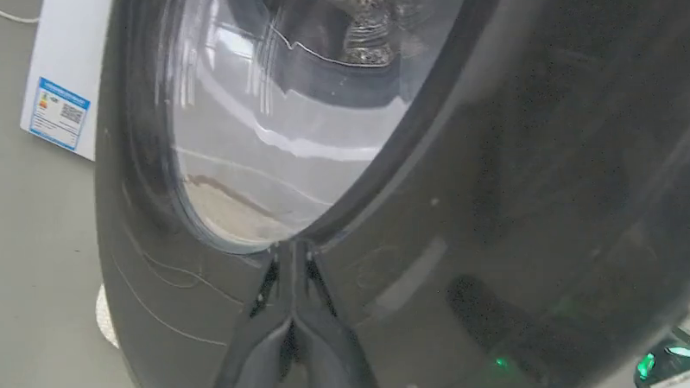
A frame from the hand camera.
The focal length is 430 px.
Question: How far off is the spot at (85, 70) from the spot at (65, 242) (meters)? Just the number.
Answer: 0.236

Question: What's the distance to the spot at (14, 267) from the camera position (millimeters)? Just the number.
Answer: 489

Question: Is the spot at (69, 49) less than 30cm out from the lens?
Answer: no

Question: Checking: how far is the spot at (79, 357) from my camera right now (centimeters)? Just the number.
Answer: 48.3

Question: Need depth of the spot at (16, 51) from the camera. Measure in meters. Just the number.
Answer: 0.666

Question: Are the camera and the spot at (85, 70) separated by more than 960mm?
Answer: no

